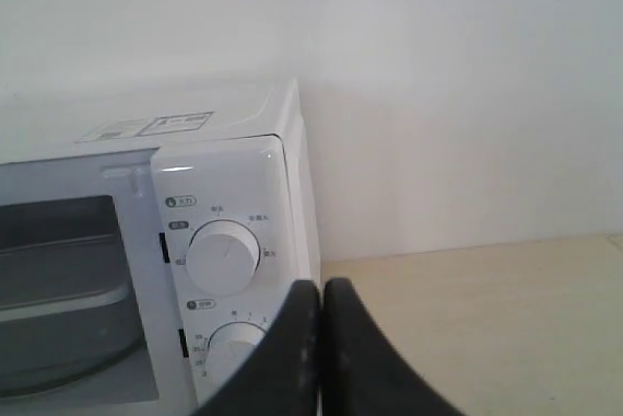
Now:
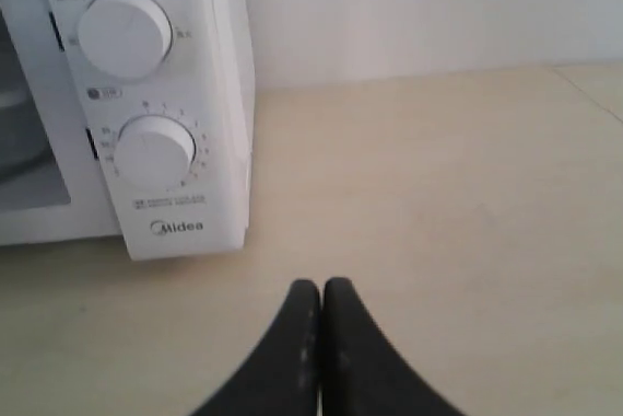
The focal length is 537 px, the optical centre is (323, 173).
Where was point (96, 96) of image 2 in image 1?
[194, 307]
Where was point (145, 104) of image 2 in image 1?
[234, 313]
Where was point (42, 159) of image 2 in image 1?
[132, 348]
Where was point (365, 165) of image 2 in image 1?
[433, 347]
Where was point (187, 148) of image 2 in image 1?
hidden
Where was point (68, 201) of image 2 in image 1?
[156, 397]
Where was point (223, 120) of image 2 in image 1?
hidden
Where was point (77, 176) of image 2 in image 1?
[166, 373]
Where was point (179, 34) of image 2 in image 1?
[266, 253]
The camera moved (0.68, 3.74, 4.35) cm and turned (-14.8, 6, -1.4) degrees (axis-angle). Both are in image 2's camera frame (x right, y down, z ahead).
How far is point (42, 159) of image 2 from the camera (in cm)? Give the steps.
Same point in image 1: (132, 348)
Lens distortion: small
Corrected for the turn = (132, 348) rotated by (14.8, -6, 1.4) degrees = (74, 202)
Parallax in y = 202 - 159 = 43 px
Pixels from centre = 202 - 173 = 29 px
Depth = (focal length × move down - pixels from centre × move ahead) / parallax = (537 × 3.74 - 29 × 4.35) / 43 = (2008.38 - 126.15) / 43 = 1882.23 / 43 = 43.8 cm
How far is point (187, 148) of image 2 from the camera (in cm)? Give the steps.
Same point in image 1: hidden, so can't triangulate
Depth ≈ 32.7 cm
